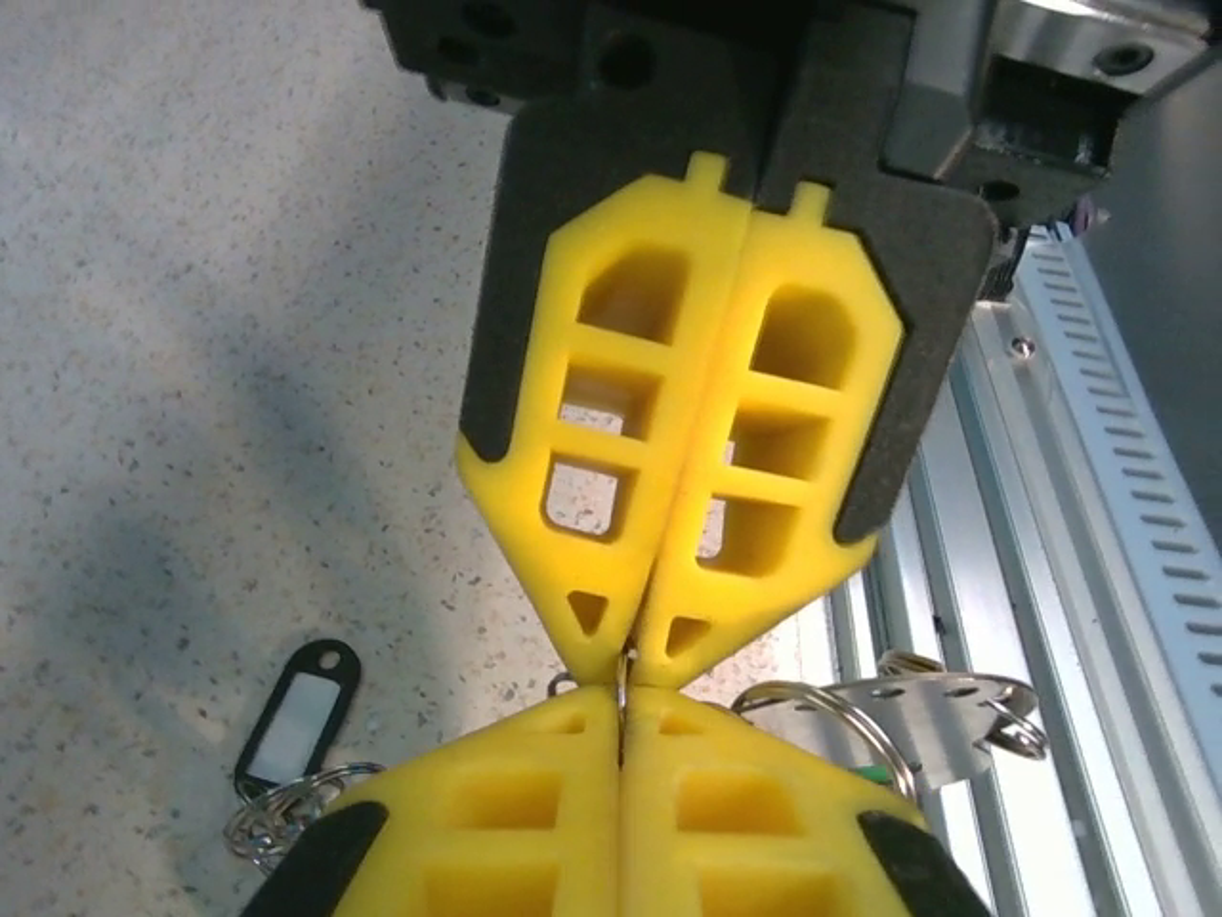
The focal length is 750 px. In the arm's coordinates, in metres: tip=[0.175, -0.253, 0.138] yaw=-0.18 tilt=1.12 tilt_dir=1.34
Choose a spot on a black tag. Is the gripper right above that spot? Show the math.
Black tag: pixel (296, 711)
Going straight down, the gripper lands at: (570, 879)
Gap right in the picture ≈ -0.079 m
Gap up in the picture ≈ 0.039 m
Picture right, in the arm's axes = (cos(yaw), sin(yaw)) = (cos(-0.18), sin(-0.18)) = (0.984, -0.179)
Picture up, in the arm's axes = (-sin(yaw), cos(yaw)) = (0.179, 0.984)
Move = gap right × picture right + gap up × picture up = -0.079 × (0.984, -0.179) + 0.039 × (0.179, 0.984) = (-0.071, 0.053) m
Goal = tip + move = (0.175, -0.253) + (-0.071, 0.053) = (0.104, -0.200) m
Length of the move = √((-0.071)² + 0.053²) = 0.089 m
Lined up (within 0.02 m)? 0.089 ≥ 0.02, so no
